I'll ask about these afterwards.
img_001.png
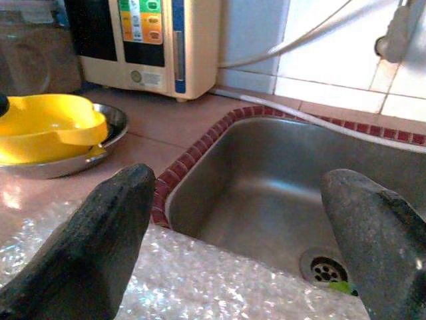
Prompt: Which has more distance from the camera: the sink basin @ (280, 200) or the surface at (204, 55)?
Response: sink basin @ (280, 200)

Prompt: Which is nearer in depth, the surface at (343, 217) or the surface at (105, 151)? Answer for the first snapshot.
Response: surface at (343, 217)

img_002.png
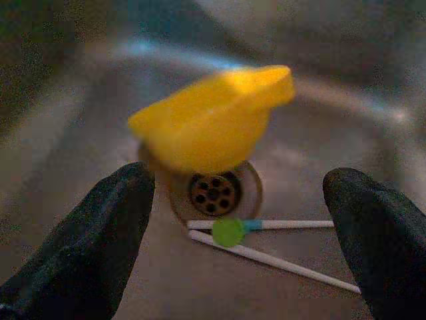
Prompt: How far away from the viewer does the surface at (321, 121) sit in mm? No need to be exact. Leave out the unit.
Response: 277

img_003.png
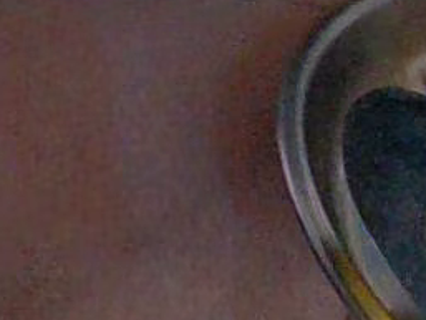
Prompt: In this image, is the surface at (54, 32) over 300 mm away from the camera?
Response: no

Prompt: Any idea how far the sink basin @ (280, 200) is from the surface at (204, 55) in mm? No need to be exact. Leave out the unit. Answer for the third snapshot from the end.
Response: 277

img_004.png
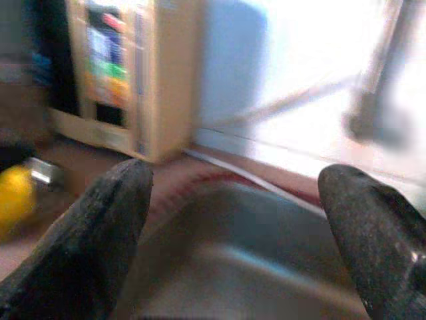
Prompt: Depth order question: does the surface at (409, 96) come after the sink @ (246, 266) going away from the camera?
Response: no

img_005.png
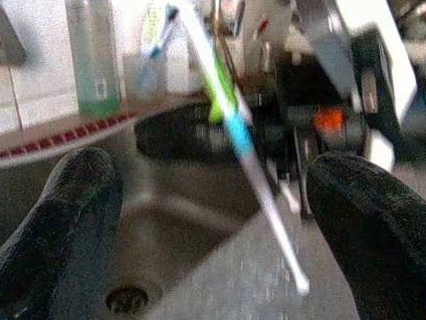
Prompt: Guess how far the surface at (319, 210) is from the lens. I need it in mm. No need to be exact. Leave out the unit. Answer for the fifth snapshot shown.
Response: 100

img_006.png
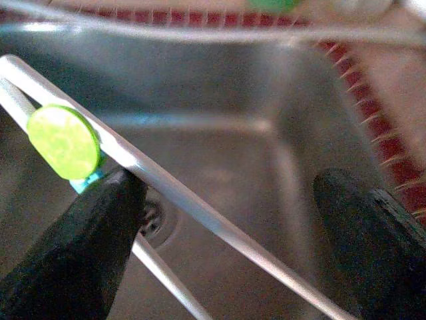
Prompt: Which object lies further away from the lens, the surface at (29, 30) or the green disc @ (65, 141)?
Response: surface at (29, 30)

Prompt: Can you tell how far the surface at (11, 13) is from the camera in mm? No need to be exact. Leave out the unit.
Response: 275

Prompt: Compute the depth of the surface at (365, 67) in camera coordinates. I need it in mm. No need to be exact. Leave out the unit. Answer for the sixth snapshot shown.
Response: 244

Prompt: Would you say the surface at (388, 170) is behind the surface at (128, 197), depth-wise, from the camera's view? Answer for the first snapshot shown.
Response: yes

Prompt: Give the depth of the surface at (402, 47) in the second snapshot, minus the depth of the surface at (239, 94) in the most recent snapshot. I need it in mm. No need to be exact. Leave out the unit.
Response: -110

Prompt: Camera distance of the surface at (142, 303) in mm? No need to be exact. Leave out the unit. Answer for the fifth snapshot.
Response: 480

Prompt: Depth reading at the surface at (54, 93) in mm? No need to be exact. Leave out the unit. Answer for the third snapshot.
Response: 190

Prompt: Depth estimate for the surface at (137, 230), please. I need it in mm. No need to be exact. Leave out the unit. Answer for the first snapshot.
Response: 83

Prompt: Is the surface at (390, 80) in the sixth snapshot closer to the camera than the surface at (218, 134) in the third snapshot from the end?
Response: yes

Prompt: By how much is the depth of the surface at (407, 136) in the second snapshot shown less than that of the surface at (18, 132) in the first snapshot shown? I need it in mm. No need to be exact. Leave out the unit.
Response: 42

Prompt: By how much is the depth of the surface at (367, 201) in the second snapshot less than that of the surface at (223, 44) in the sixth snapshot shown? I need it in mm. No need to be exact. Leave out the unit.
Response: 193

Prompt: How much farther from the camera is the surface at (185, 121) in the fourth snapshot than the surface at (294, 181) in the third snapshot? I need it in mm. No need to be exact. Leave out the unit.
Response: 303

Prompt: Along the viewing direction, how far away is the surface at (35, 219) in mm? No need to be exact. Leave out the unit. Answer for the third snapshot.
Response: 160

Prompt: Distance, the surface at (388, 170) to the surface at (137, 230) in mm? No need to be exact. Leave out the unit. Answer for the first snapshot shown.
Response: 438

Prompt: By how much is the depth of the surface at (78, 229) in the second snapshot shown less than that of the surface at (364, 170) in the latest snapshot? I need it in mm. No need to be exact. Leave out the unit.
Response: 133

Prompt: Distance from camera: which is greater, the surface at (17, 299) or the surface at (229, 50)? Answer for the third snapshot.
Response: surface at (229, 50)

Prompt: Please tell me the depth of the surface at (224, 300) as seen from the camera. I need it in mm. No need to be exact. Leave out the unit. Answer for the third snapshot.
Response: 152

